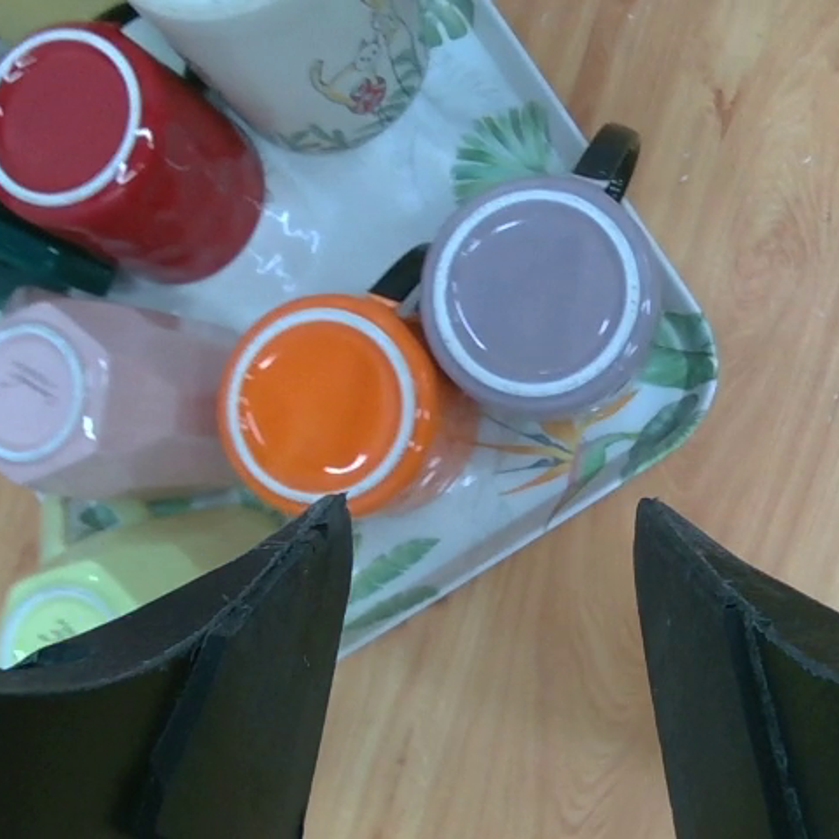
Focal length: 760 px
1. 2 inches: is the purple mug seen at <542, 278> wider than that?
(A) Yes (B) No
(A)
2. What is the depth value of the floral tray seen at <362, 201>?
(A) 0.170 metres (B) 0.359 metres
(B)
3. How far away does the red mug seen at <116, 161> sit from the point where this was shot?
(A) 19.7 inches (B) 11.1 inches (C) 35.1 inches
(B)
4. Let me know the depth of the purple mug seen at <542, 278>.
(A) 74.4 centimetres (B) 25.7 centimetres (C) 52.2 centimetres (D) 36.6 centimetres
(B)
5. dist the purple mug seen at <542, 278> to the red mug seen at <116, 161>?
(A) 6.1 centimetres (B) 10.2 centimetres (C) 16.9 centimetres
(C)
